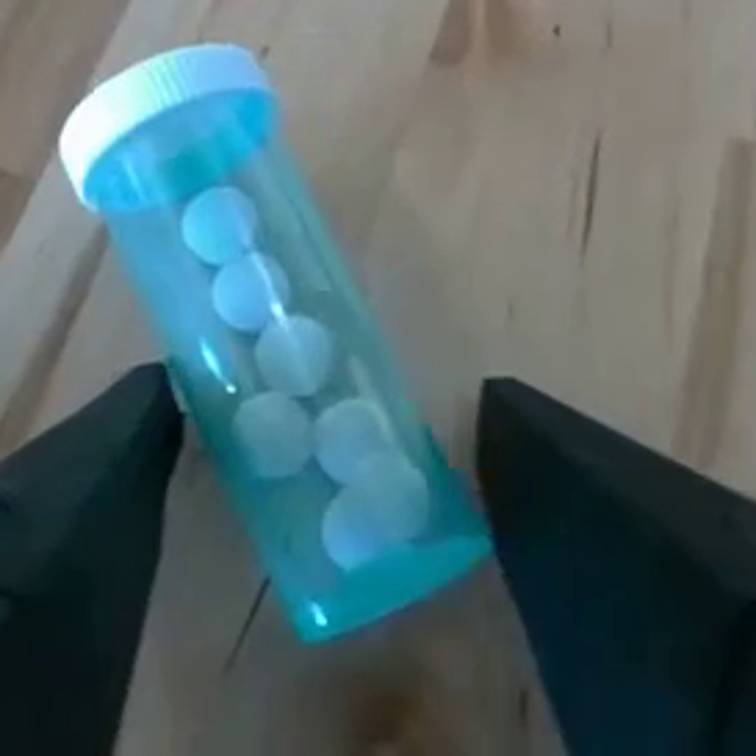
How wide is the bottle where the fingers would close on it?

0.022 metres

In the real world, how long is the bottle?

0.059 metres

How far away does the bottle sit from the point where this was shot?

0.085 metres

